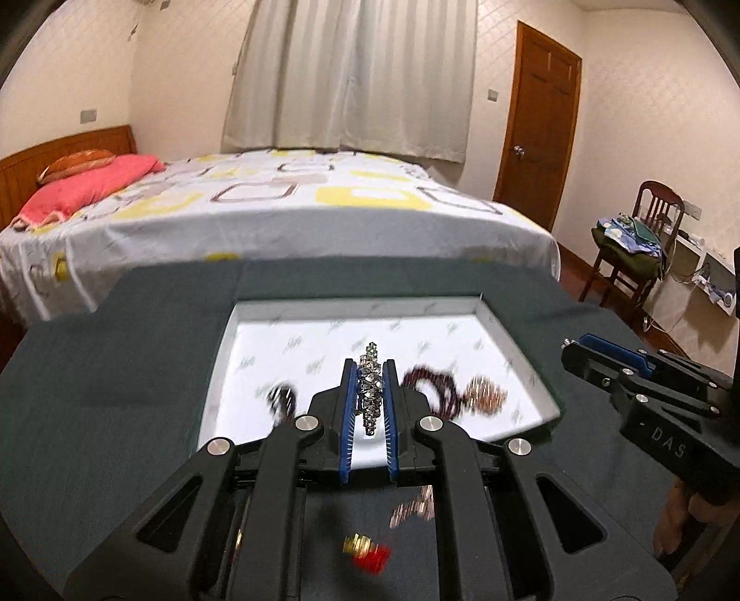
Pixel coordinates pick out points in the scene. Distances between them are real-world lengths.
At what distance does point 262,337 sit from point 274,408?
101 mm

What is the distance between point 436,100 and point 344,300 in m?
1.874

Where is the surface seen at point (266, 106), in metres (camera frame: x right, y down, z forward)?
(-0.670, -1.240, 1.441)

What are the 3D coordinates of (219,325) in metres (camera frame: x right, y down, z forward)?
(-0.191, 0.033, 0.325)

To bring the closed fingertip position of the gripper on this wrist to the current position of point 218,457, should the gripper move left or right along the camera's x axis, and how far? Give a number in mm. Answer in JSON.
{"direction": "left", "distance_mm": 38}

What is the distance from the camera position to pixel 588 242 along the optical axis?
6.552 ft

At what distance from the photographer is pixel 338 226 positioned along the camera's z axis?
55.4 centimetres

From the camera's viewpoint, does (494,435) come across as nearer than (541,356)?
Yes

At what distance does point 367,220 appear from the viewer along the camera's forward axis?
22.01 inches

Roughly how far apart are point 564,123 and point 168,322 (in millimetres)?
2971

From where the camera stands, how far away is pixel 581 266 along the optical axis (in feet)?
6.857

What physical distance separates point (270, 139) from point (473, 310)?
1.784 m

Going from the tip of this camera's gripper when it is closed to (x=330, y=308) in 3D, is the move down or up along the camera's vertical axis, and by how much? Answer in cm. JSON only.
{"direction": "up", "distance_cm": 2.4}

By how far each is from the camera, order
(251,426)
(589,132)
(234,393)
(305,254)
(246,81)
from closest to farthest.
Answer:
(251,426)
(234,393)
(305,254)
(246,81)
(589,132)

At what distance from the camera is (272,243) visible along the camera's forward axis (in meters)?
0.538

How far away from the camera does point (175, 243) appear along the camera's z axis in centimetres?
49.9

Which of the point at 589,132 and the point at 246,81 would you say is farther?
the point at 589,132

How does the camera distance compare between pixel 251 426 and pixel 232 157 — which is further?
pixel 232 157

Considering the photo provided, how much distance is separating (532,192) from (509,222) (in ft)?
6.548

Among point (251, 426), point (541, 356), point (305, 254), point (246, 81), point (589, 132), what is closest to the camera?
point (251, 426)

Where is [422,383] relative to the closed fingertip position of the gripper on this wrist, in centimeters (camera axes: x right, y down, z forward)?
(5.3, 5.1, 14.7)

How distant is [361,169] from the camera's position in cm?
108.1

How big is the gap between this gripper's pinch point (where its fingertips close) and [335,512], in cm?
13.1

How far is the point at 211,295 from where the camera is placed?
1.271 ft

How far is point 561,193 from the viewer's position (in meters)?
2.167

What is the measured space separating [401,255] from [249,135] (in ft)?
5.244

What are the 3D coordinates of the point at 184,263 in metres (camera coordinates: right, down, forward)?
(-0.379, -0.073, 0.492)
